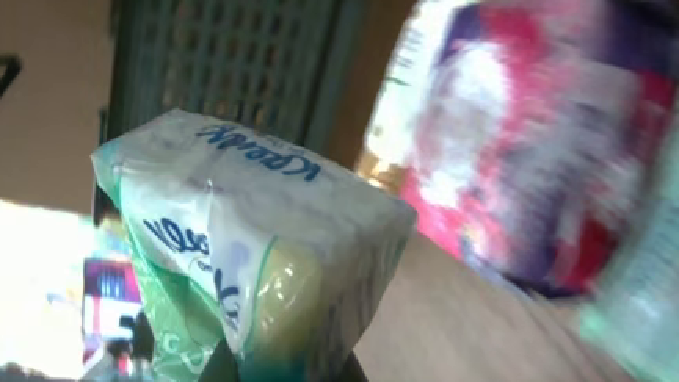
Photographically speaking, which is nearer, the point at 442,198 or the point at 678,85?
the point at 678,85

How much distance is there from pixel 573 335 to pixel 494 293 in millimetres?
63

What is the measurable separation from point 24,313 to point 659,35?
3.271 m

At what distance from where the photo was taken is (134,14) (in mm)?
526

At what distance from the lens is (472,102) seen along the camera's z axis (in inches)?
10.23

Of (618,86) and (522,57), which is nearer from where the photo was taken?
(618,86)

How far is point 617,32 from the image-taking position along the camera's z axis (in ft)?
0.680

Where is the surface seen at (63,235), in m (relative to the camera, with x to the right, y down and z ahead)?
(-1.552, 0.253, 2.692)

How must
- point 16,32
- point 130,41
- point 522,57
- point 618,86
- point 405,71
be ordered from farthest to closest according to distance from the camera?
point 16,32 > point 130,41 > point 405,71 > point 522,57 > point 618,86

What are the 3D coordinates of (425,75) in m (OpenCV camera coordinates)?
(0.059, -0.082, 0.368)

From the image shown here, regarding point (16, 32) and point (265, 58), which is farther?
point (16, 32)

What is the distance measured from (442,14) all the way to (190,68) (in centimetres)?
33.1

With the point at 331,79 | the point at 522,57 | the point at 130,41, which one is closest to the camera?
the point at 522,57

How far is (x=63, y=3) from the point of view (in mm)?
739

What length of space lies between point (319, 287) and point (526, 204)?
172 millimetres

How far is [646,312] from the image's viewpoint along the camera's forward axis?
189 millimetres

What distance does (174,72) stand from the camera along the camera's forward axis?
56.9 cm

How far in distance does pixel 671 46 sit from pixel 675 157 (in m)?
0.058

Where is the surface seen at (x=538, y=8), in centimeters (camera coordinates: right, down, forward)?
(8.6, -8.0, 23.4)

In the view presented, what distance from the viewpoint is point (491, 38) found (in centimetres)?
25.5

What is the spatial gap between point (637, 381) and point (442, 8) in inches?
9.48

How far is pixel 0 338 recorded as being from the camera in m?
2.725

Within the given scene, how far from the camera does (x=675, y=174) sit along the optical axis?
183mm
